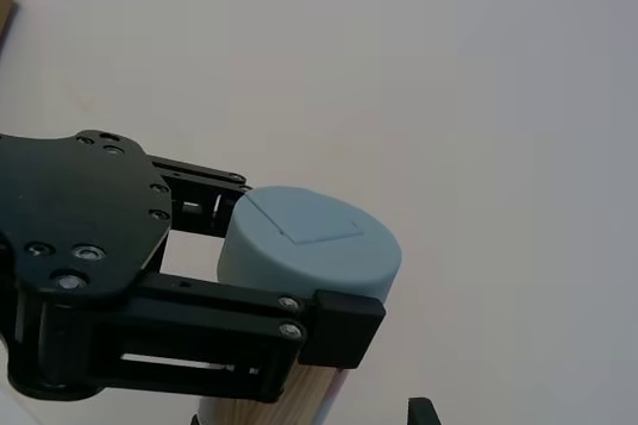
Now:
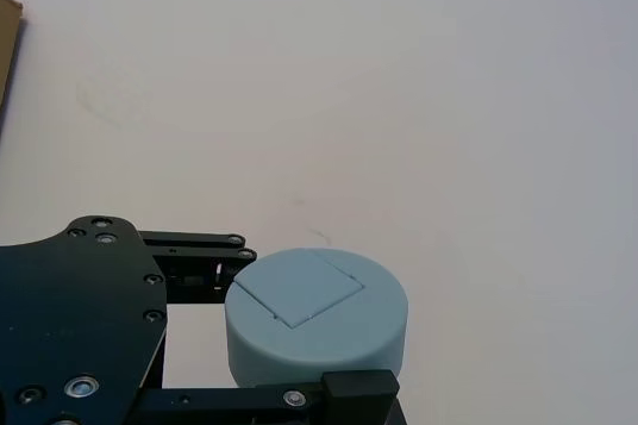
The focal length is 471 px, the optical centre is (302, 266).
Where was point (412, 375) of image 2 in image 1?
[371, 387]
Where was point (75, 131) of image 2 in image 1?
[57, 116]
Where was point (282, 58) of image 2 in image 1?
[275, 69]
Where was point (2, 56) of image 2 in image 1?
out of view
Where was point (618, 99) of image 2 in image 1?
[584, 142]
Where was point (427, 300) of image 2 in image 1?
[393, 315]
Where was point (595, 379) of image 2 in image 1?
[545, 402]
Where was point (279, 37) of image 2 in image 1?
[274, 48]
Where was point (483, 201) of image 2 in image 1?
[454, 224]
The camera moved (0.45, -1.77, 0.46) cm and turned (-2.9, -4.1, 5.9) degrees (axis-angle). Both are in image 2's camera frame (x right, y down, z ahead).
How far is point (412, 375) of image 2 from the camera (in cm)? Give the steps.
Match in image 1: (371, 387)
Lens distortion: small
Without the rotation = (371, 387) rotated by (2.9, 4.1, -5.9) degrees = (416, 354)
Shift in y = 354 - 375 = -21 px
Pixels from centre = 354 - 266 = 88 px
Depth = (focal length * move down - pixels from centre * move ahead) / shift = (471 * (-1.77) - 88 * 0.46) / (-21) = (-833.67 - 40.48) / (-21) = -874.15 / (-21) = 41.6 cm
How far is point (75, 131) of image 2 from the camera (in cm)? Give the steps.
Match in image 1: (57, 116)
Lens distortion: small
Without the rotation = (57, 116) rotated by (2.9, 4.1, -5.9) degrees = (80, 119)
Shift in y = 119 - 131 = -12 px
Pixels from centre = 119 - 266 = -147 px
Depth = (focal length * move down - pixels from centre * move ahead) / shift = (471 * (-1.77) - (-147) * 0.46) / (-12) = (-833.67 - (-67.62)) / (-12) = -766.05 / (-12) = 63.8 cm
